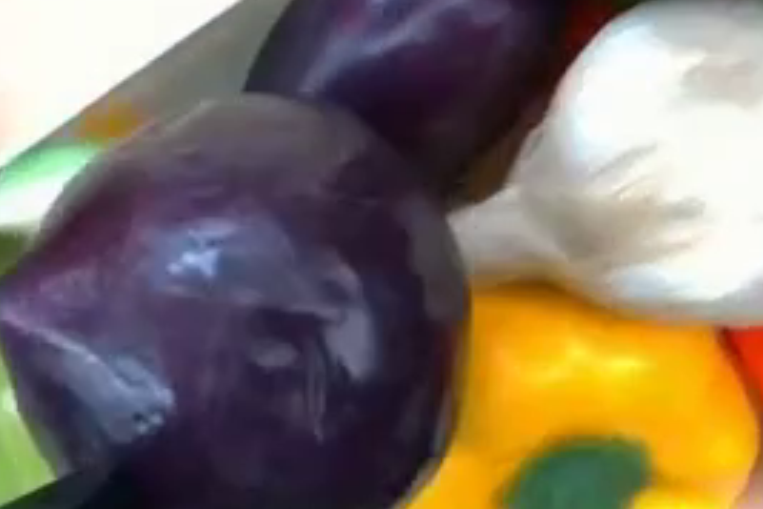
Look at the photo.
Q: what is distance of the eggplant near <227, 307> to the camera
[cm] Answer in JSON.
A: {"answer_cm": 9.9}
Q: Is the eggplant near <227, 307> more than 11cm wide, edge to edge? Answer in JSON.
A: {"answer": false}
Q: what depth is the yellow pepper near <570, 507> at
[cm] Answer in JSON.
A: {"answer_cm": 15.8}
